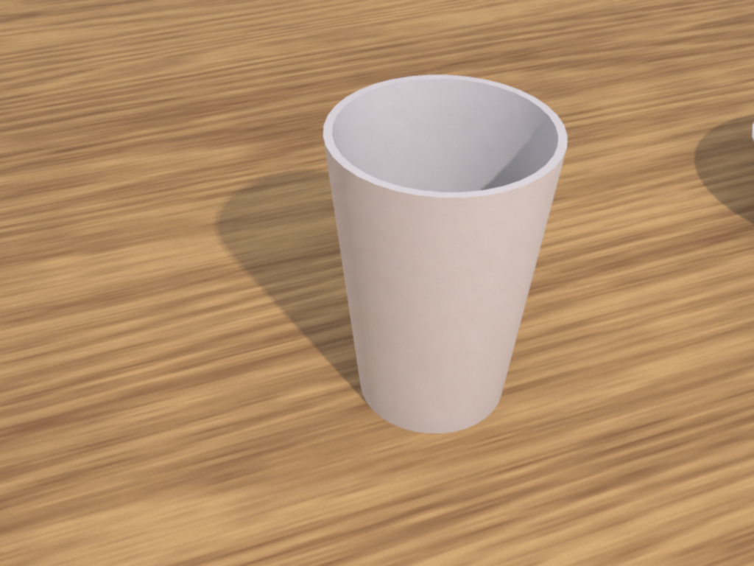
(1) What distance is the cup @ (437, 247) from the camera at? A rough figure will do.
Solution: 13 inches
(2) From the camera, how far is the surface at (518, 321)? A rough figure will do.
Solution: 15 inches
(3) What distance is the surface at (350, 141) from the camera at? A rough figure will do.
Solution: 15 inches
